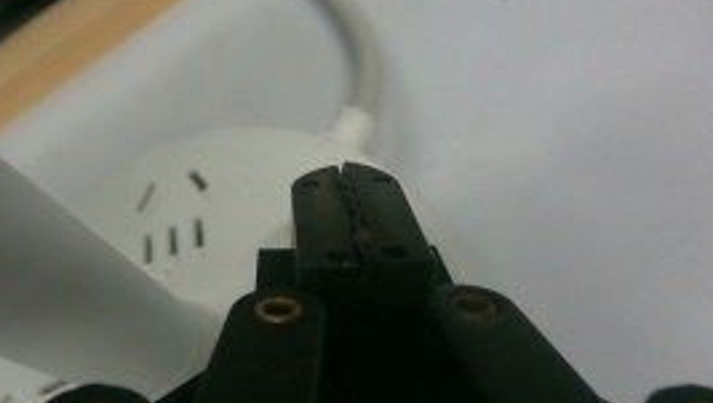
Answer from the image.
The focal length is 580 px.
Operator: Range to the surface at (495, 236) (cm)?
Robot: Estimated at 14.0 cm.
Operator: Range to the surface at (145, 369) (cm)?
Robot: Estimated at 9.0 cm.
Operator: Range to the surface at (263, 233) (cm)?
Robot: Estimated at 11.6 cm.
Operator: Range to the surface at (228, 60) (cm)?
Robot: Estimated at 19.5 cm.
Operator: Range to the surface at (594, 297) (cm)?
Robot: Estimated at 12.8 cm.
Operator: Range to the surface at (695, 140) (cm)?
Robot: Estimated at 14.0 cm.
